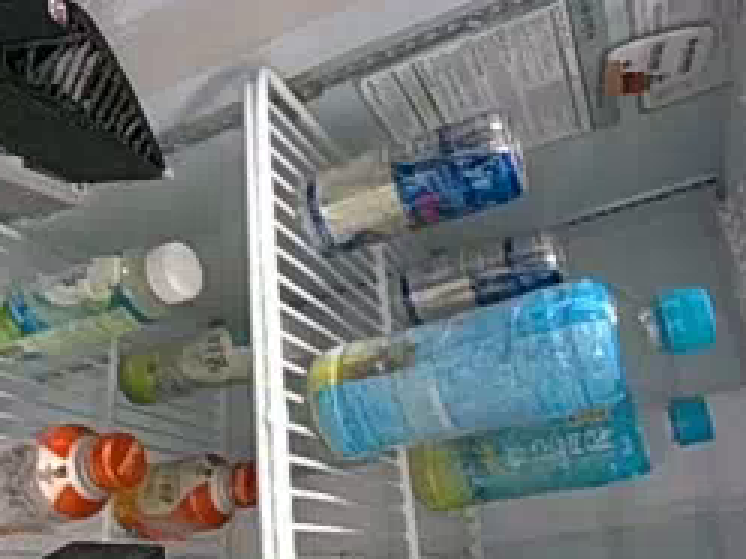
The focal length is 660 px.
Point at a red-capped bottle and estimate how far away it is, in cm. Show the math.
Position in the image: (37, 482)
Endpoints: (38, 437), (60, 521)
Span in the image = sqrt((60 - 38)**2 + (521 - 437)**2) = 87 px
Real span ~ 5.5 cm
Depth = focal length * real span / span in the image = 660 * 5.5 / 87 = 41.7 cm
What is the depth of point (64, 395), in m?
0.58
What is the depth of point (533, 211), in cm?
60.5
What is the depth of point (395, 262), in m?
0.55
